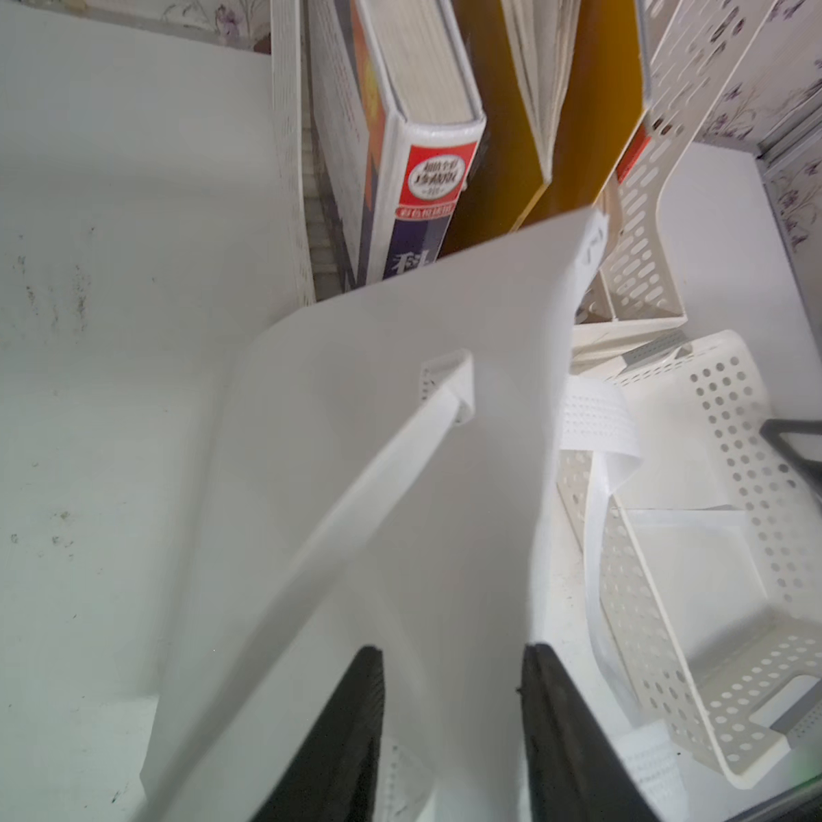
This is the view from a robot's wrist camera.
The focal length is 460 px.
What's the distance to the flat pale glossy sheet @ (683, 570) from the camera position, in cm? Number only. 44.8
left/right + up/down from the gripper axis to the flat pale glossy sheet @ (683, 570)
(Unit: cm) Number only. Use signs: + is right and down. [22.1, 24.8]
